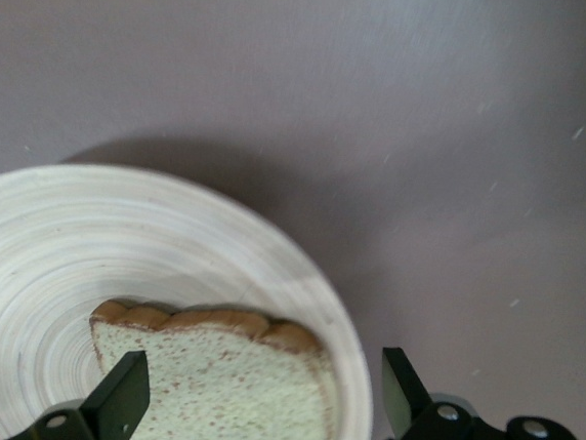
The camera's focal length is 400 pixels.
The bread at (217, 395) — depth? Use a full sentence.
The distance from the camera to the bread at (217, 395) comes out to 22.6 cm.
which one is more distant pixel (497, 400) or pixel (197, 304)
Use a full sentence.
Of pixel (497, 400) and pixel (197, 304), the one sitting further away is pixel (497, 400).
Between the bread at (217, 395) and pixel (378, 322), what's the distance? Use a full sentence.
Pixel (378, 322) lies at a distance from the bread at (217, 395) of about 10.8 cm.
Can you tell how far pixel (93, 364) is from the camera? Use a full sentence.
The distance between the lens and pixel (93, 364) is 24.9 cm.
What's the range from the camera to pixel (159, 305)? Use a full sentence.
The distance from the camera to pixel (159, 305) comes out to 23.8 cm.
